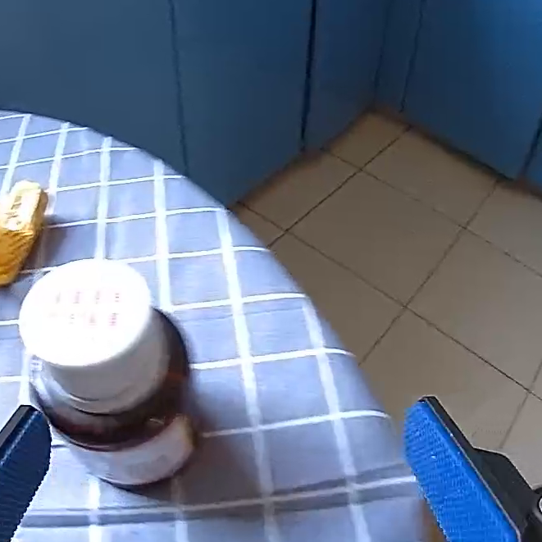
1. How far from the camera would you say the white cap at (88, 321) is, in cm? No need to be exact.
11 cm
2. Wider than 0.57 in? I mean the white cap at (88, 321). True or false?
True
